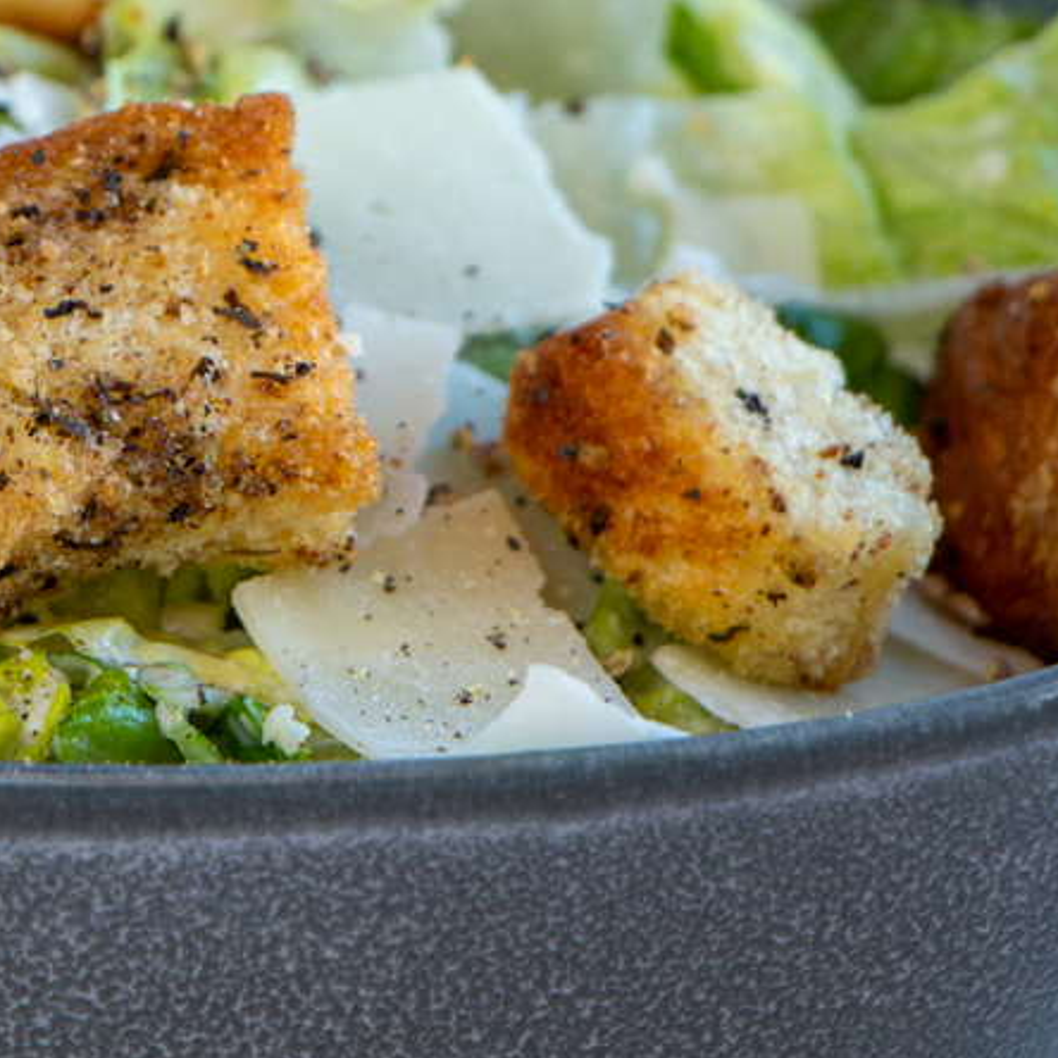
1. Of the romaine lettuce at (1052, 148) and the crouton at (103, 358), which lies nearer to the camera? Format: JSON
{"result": "crouton"}
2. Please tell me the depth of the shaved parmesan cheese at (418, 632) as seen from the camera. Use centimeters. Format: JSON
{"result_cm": 28.1}
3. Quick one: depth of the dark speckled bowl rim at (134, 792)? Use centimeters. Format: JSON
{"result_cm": 23.4}
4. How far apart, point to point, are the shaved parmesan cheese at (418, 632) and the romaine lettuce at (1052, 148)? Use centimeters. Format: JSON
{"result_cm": 7.9}
